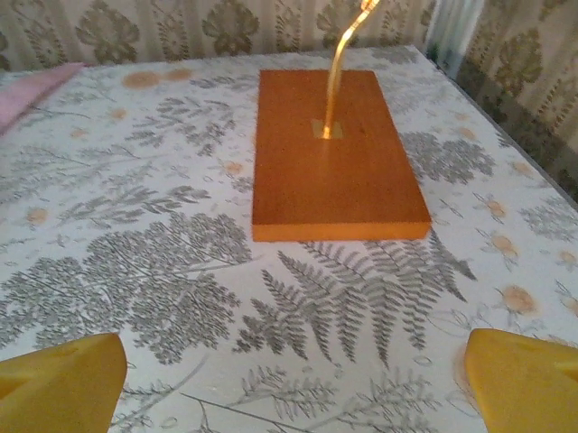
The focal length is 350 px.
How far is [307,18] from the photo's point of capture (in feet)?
1.436

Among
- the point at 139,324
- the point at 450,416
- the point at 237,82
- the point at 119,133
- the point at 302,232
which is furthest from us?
the point at 237,82

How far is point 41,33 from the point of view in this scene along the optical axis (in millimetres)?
391

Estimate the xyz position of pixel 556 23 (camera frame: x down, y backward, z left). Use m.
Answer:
(-0.185, -0.335, -0.254)

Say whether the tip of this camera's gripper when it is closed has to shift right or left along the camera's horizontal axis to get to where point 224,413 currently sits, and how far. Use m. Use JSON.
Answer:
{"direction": "left", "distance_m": 0.034}

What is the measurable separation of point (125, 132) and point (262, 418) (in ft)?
0.882

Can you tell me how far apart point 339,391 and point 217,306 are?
0.272ft

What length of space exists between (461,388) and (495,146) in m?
0.227

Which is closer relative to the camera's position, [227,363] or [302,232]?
[227,363]

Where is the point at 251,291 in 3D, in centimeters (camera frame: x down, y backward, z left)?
(4.6, -21.6, 2.5)

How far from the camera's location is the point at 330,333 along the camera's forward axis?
0.200m

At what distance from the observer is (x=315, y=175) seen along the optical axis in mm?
262

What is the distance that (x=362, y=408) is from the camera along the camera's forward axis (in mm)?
175

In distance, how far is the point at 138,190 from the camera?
0.271 m

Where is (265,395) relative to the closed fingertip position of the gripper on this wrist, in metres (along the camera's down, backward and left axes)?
(0.055, -0.084, 0.015)

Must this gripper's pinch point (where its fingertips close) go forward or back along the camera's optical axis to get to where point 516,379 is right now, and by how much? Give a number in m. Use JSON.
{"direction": "back", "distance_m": 0.018}

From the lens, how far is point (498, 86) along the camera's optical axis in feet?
1.370

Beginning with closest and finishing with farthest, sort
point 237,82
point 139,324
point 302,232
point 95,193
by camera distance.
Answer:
1. point 139,324
2. point 302,232
3. point 95,193
4. point 237,82

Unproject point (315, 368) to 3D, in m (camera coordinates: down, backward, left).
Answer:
(0.081, -0.187, -0.013)

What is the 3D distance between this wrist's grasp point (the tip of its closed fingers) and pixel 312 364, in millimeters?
105

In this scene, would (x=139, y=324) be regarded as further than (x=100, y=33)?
No

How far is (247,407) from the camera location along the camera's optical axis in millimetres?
174

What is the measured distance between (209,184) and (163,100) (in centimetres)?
13.8

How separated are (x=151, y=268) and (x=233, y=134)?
0.487 feet

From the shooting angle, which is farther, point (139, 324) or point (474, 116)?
point (474, 116)

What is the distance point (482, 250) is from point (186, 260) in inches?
7.89

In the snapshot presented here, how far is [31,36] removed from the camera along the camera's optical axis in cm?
39.1
